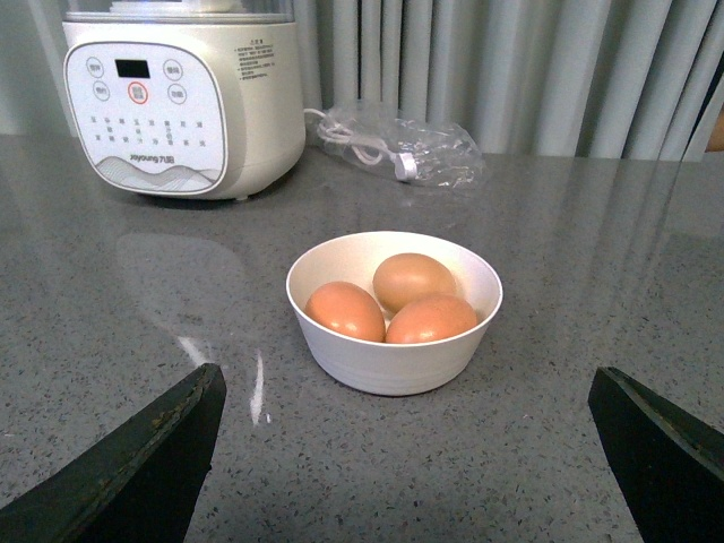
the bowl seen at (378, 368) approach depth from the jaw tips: 3.5in
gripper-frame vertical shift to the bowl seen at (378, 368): down: 3.0in
